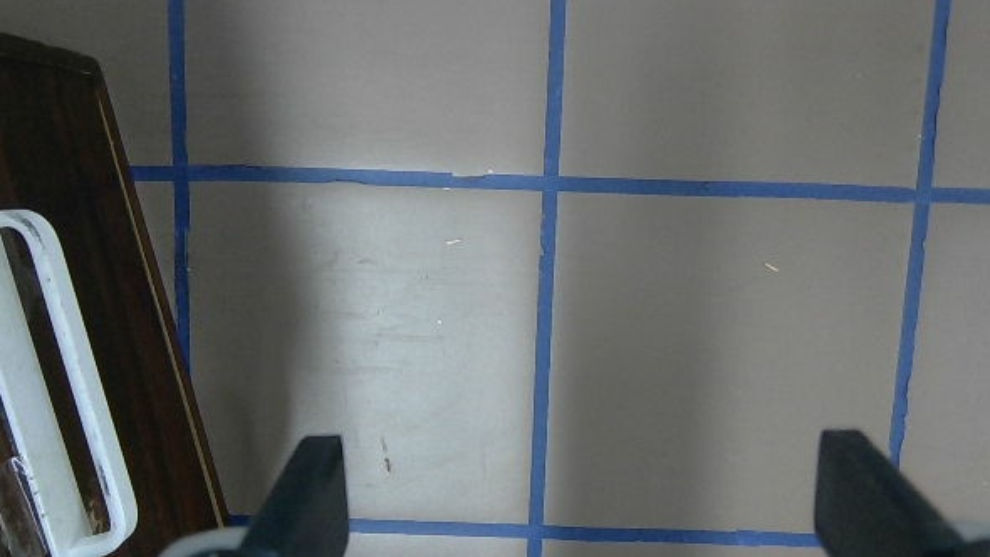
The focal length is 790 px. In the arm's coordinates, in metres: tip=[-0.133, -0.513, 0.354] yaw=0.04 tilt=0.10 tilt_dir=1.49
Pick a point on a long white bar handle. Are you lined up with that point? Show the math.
Long white bar handle: at (76, 549)
Going straight down, the gripper lands at: (548, 265)
Offset right in the picture: about -0.222 m
Offset up in the picture: about -0.110 m
Picture right, in the arm's axes = (cos(yaw), sin(yaw)) = (cos(0.04), sin(0.04)) = (0.999, 0.040)
Picture up, in the arm's axes = (-sin(yaw), cos(yaw)) = (-0.040, 0.999)
Move = offset right * picture right + offset up * picture up = -0.222 * (0.999, 0.040) + (-0.110) * (-0.040, 0.999) = (-0.217, -0.119) m
New position = tip + move = (-0.133, -0.513) + (-0.217, -0.119) = (-0.350, -0.632) m
Distance to move = sqrt((-0.217)^2 + (-0.119)^2) = 0.247 m
Lined up (within 0.02 m)? 0.247 >= 0.02, so no
